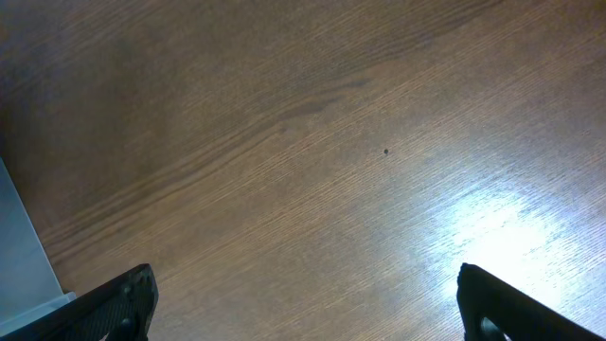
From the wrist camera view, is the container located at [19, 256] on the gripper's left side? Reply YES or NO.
YES
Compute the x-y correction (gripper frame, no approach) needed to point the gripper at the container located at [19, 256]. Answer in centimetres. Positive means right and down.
(-29, 14)
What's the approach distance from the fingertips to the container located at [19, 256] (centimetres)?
18
